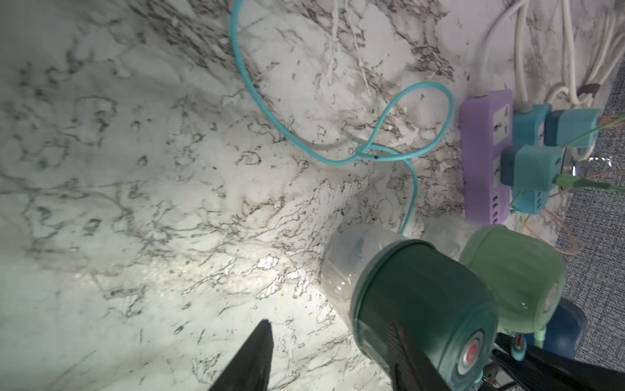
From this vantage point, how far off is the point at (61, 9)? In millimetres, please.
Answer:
107 mm
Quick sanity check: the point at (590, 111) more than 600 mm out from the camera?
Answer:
No
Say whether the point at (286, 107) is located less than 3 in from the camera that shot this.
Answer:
No
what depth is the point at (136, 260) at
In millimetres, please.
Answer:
138 mm
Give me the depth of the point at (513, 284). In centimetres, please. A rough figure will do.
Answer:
17 cm
